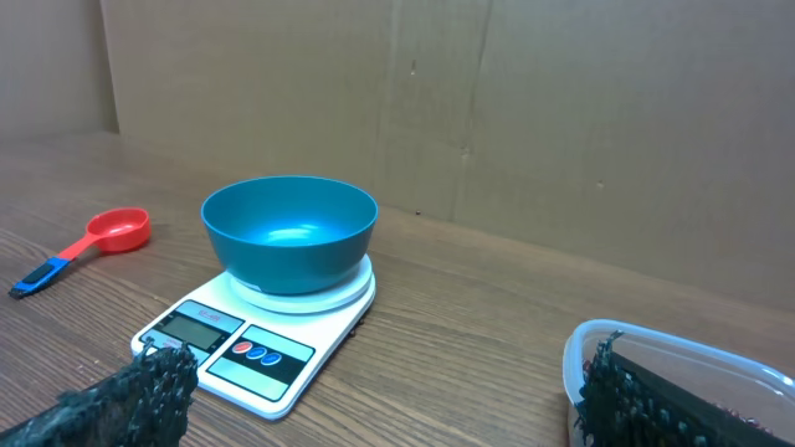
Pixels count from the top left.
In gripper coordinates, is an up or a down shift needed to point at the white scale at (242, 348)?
The gripper should go down.
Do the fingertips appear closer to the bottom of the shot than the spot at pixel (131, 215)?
Yes.
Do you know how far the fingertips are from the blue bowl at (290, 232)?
The gap is 382 millimetres.
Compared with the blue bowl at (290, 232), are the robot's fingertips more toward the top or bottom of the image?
The robot's fingertips are closer to the bottom edge than the blue bowl at (290, 232).
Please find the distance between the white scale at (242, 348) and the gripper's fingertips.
roughly 274 millimetres
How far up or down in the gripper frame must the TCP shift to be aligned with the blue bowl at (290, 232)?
Move 130 millimetres down.
